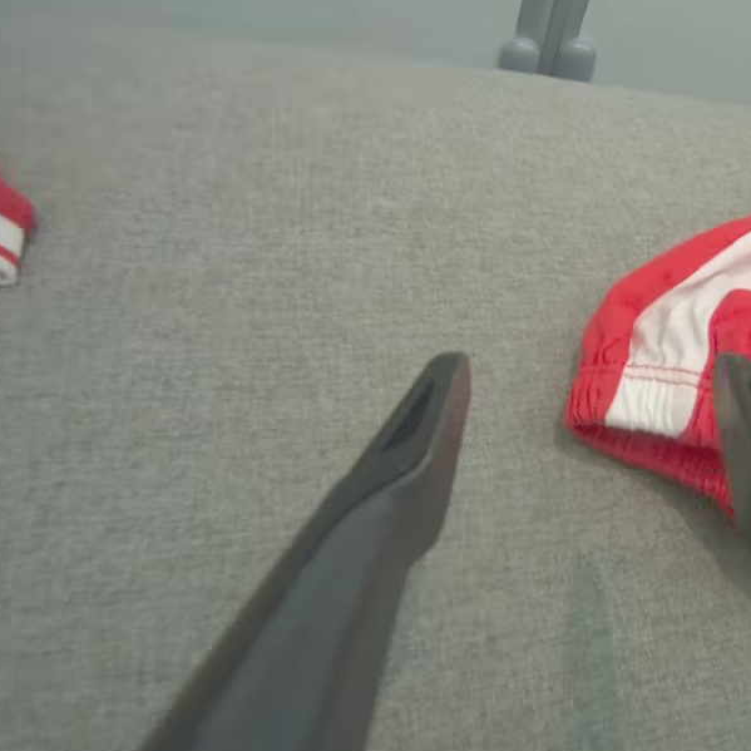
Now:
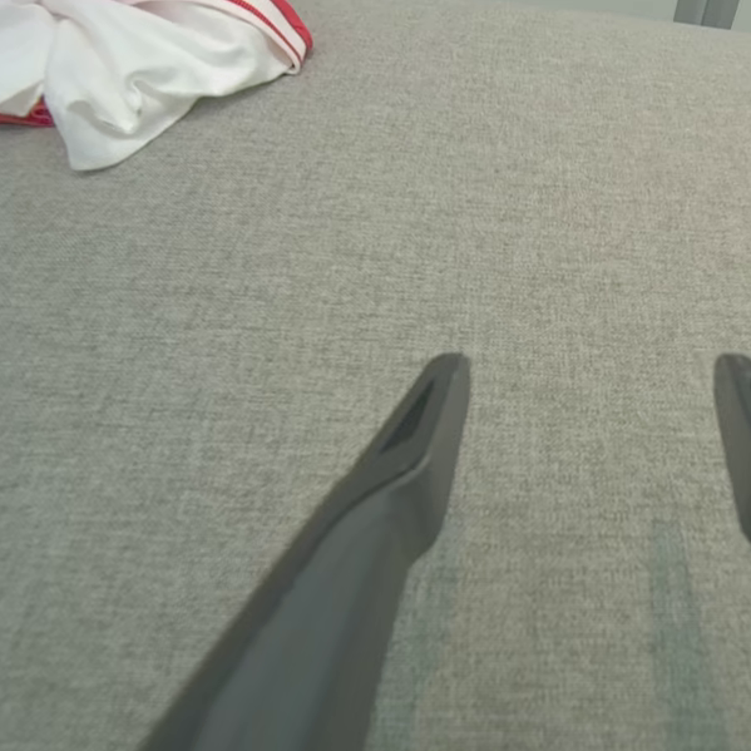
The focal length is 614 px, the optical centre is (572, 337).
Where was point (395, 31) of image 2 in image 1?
[165, 163]
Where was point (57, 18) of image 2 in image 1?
out of view
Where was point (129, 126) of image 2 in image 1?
out of view
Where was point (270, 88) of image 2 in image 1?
out of view
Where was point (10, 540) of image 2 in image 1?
out of view
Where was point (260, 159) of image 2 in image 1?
out of view
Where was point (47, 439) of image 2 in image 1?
out of view
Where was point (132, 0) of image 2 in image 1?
out of view
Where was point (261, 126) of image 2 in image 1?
out of view
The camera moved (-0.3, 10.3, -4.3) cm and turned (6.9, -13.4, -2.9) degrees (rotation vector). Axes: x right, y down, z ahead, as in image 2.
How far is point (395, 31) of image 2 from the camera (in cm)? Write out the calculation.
Same point in image 1: (165, 163)
Lens distortion: small
Corrected for the turn = (165, 163) rotated by (-6.9, 13.4, 2.9) degrees = (360, 241)
Parallax in y = 241 − 31 = 210 px
Pixels from centre = 241 − 337 = -96 px
Depth = (focal length × move down − pixels from centre × move ahead) / parallax = (614 × 10.3 − (-96) × (-4.3)) / 210 = (6324.2 − 412.8) / 210 = 5911.4 / 210 = 28.1 cm
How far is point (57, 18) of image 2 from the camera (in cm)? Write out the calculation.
Same point in image 1: out of view, so can't triangulate
Depth by eye ≈ 20.3 cm
